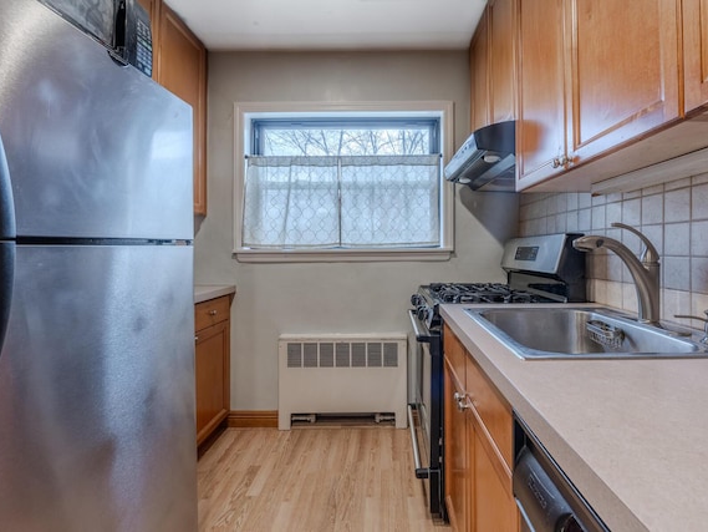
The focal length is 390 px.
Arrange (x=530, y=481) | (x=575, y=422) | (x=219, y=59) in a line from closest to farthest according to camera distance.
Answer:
(x=575, y=422) < (x=530, y=481) < (x=219, y=59)

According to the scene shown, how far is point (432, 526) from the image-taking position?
1575 millimetres

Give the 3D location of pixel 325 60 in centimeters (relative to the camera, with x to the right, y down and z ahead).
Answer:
(-18, -131, 248)

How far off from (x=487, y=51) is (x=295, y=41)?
3.73 feet

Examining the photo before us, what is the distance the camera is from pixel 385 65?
8.08ft

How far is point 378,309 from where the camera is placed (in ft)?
8.24

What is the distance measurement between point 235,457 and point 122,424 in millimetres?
1351

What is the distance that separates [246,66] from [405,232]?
1465 mm

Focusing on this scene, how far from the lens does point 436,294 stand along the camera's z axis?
6.21 feet

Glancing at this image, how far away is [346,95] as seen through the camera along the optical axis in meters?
2.48

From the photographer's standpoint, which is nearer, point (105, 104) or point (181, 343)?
point (105, 104)

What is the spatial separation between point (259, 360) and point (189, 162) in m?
1.57

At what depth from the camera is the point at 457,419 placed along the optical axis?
132 centimetres

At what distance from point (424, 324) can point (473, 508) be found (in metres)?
0.77

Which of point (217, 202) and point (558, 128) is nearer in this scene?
point (558, 128)

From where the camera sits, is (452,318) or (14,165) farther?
(452,318)

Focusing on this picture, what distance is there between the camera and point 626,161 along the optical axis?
1.09m

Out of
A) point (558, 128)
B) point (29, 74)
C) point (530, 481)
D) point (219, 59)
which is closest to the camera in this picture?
point (530, 481)

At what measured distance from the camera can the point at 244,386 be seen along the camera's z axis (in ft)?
8.37

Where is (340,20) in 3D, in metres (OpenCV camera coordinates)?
(-0.07, -1.35, 2.13)

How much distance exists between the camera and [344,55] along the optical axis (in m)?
2.47

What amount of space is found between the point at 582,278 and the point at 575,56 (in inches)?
37.2

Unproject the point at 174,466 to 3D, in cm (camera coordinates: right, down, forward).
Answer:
(-54, 61, 121)
